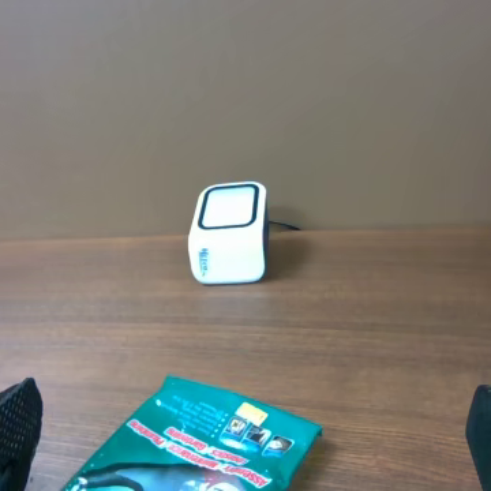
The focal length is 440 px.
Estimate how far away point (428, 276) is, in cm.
48.4
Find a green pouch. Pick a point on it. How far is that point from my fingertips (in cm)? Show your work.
Where the fingertips would meet: at (254, 406), depth ~ 9.5 cm
Green pouch: at (206, 441), depth ~ 30.0 cm
Ahead = object depth - fingertip depth = 30.0 - 9.5 = 20.5 cm
Right of the fingertips ~ -3.3 cm
Down from the fingertips ~ 9.9 cm
Distance = sqrt(ahead**2 + right**2 + down**2) = sqrt(20.5**2 + (-3.3)**2 + 9.9**2) = 23.0 cm
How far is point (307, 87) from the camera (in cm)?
55.6
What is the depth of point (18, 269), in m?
0.66
